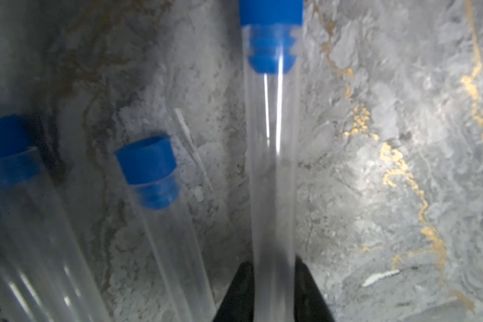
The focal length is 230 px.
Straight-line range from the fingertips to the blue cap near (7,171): 101 millimetres.
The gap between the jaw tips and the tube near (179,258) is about 41 millimetres.
